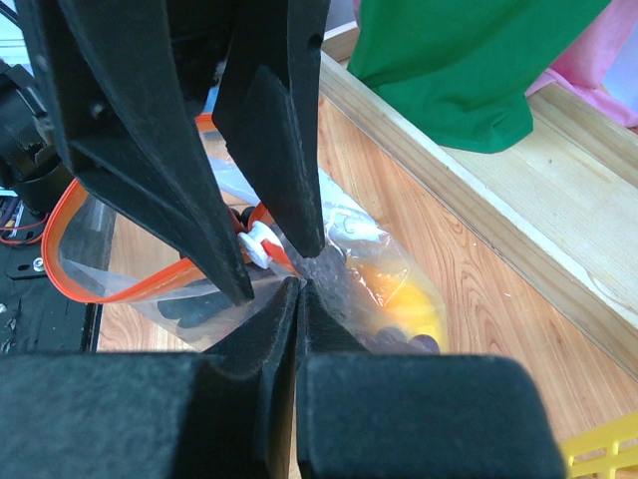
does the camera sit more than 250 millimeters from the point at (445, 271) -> yep
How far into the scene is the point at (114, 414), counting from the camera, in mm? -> approximately 30 millimeters
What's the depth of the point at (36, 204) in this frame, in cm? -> approximately 39 centimeters
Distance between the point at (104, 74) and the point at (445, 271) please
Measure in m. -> approximately 0.38 meters
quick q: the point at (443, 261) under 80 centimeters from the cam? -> yep
